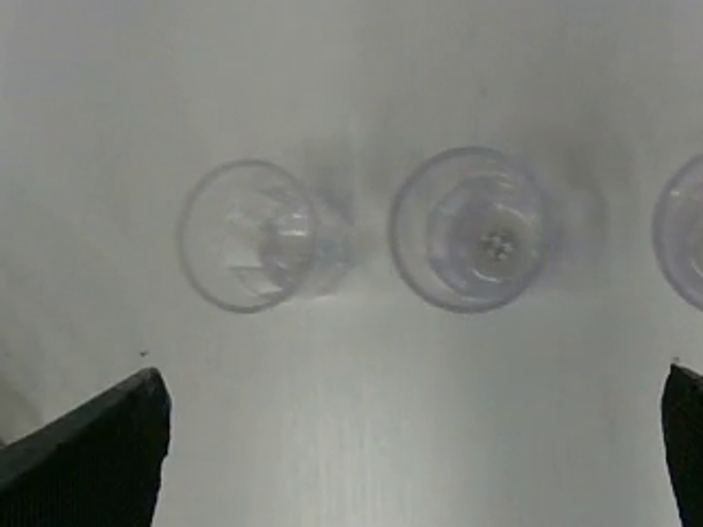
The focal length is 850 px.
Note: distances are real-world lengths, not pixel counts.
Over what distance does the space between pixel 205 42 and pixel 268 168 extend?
0.078 m

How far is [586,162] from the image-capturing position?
1.248 ft

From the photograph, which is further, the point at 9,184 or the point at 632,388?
the point at 9,184

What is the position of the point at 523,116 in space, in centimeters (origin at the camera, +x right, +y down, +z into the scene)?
(8.0, -6.8, 39.2)

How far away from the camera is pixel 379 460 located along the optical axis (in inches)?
15.92

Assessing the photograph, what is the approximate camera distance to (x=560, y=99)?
387 millimetres

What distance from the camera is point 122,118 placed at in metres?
0.465

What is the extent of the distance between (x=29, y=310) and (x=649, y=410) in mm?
328

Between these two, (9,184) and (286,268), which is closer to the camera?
(286,268)

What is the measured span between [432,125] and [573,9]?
3.32 inches

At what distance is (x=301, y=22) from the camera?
1.423 feet

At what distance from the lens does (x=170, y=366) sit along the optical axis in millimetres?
446

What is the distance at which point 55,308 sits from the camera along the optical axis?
18.57 inches

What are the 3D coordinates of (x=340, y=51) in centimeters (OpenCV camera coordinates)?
(-0.5, -10.5, 42.5)

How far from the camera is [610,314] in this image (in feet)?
1.222

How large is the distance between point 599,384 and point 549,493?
5.4 centimetres

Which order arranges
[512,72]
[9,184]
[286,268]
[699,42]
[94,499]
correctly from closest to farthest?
[94,499] < [699,42] < [512,72] < [286,268] < [9,184]

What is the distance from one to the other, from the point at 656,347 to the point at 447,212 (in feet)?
0.372

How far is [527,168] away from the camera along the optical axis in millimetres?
390

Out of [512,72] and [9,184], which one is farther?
[9,184]

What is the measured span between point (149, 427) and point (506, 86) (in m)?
0.297

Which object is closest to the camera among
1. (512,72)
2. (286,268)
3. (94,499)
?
(94,499)

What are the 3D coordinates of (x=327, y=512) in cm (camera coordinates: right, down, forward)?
(-1.1, 12.0, 41.1)
